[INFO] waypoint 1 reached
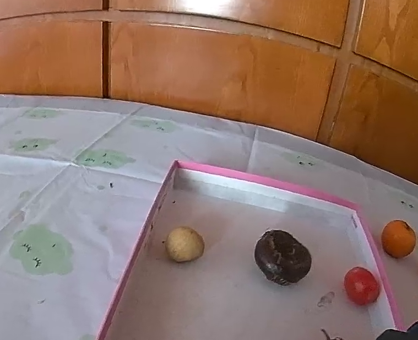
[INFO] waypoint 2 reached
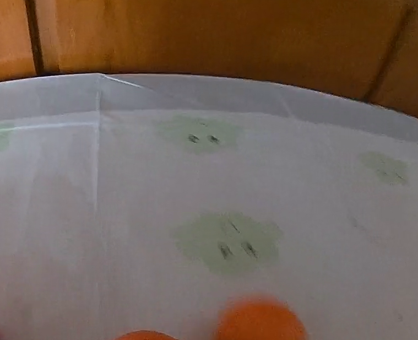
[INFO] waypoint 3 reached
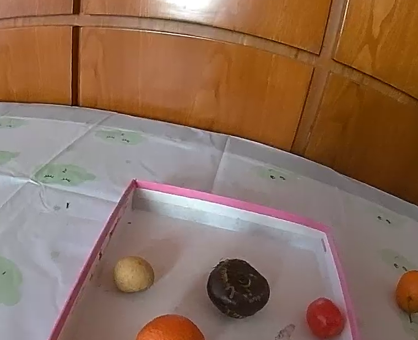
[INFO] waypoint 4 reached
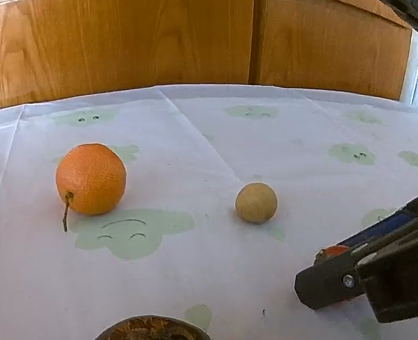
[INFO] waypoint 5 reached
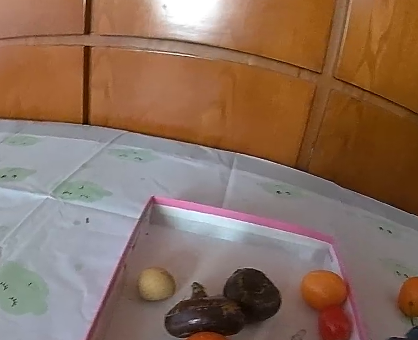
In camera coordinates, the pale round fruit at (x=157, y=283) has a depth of 23.0 cm.
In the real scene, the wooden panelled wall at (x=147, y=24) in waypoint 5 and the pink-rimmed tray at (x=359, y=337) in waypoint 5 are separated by 51.3 cm, point to point.
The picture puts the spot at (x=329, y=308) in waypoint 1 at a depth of 23.2 cm.
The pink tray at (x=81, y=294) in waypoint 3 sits 18.9 cm from the camera.
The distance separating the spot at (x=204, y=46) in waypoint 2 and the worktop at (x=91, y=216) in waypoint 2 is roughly 23.1 cm.
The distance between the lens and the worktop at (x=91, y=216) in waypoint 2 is 18.3 cm.
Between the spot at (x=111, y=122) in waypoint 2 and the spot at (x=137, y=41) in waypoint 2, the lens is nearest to the spot at (x=111, y=122) in waypoint 2.
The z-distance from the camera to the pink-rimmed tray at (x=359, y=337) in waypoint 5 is 21.7 cm.
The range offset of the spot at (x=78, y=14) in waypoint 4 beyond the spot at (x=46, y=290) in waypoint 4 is 25.5 cm.
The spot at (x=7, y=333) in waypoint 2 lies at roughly 12.2 cm from the camera.
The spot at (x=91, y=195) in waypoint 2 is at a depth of 19.4 cm.
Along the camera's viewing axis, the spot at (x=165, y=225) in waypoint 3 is 29.9 cm out.
